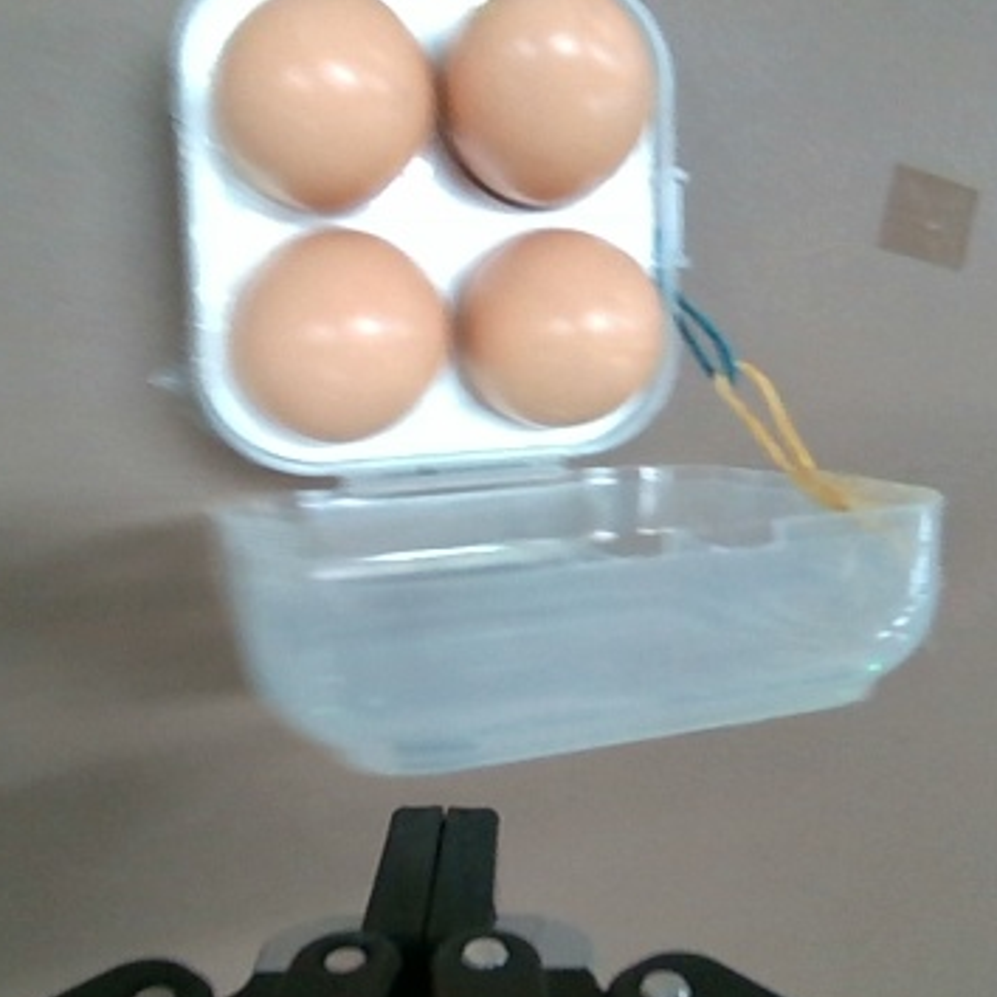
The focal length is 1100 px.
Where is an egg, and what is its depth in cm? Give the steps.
Location: (325, 83)
Endpoints: (242, 175), (398, 19)
Apparent size = √((398 − 242)² + (175 − 19)²) = 221 px
True size ≈ 3.9 cm
Depth = focal length × true size / apparent size = 1100 × 3.9 / 221 = 19.4 cm
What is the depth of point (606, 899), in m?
0.292
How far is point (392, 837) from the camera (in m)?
0.151
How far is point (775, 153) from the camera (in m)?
0.279
